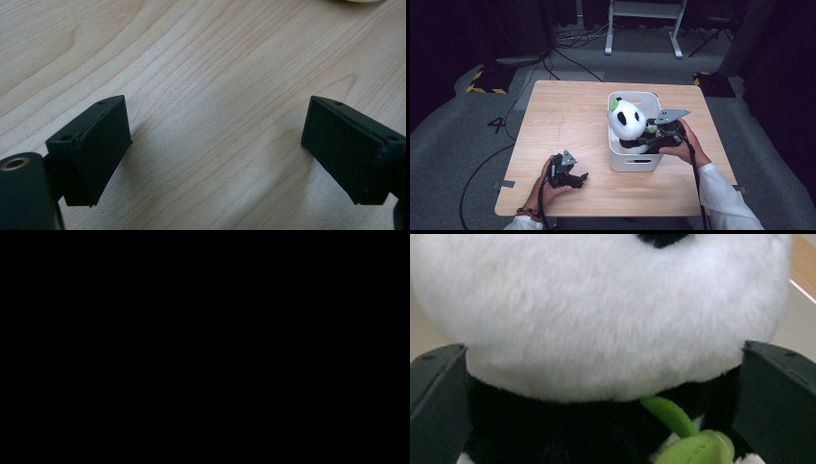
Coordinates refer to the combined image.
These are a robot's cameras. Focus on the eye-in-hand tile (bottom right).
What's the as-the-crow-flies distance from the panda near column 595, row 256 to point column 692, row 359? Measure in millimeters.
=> 36
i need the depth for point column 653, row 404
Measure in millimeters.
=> 125
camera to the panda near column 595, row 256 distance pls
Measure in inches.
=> 3.4
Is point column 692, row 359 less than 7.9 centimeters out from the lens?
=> Nope
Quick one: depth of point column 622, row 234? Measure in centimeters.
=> 8.8
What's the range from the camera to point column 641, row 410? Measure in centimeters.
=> 12.3
